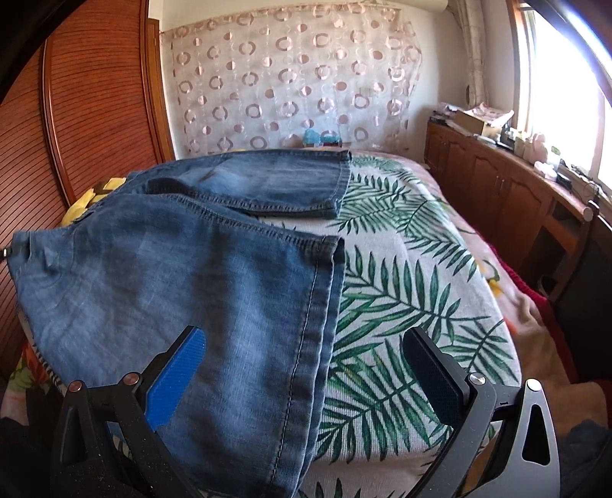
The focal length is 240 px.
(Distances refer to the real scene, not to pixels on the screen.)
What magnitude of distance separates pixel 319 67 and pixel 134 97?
4.583 ft

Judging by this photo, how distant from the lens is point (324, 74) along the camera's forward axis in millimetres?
1470

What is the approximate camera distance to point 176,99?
1.583 meters

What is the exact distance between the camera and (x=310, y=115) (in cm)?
171.7

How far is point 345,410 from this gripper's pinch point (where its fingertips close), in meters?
0.052

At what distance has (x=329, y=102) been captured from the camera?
1.634 m

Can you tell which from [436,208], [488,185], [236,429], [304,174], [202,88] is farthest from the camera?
[202,88]

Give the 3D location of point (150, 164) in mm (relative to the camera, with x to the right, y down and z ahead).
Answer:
(-828, -552, 1026)

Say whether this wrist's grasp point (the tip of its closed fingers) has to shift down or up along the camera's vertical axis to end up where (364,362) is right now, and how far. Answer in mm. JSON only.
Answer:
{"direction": "down", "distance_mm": 25}

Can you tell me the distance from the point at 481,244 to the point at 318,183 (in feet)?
2.004

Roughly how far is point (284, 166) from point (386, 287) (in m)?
0.314

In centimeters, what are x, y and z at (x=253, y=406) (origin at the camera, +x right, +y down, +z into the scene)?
(-2.8, 8.0, 11.8)

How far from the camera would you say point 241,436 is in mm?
103

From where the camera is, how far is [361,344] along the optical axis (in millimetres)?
153

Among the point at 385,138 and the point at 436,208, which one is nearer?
the point at 436,208

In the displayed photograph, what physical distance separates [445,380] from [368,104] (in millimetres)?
2103

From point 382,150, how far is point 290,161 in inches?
69.95

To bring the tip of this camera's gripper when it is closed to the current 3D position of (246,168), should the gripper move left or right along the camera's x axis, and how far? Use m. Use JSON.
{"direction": "left", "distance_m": 0.103}

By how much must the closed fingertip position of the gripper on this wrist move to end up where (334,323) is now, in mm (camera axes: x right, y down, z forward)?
(22, 4, 37)

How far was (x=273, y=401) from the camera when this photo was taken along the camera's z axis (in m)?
0.122

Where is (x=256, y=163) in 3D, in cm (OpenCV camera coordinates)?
(-8.6, -19.2, 41.8)

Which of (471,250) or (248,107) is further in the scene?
(248,107)

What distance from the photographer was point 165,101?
62.20 inches

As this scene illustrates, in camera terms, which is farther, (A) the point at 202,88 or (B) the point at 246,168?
(A) the point at 202,88

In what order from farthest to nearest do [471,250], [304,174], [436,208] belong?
[471,250]
[304,174]
[436,208]

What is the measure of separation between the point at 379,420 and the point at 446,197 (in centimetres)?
185.8

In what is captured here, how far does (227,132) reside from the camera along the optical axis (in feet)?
5.967
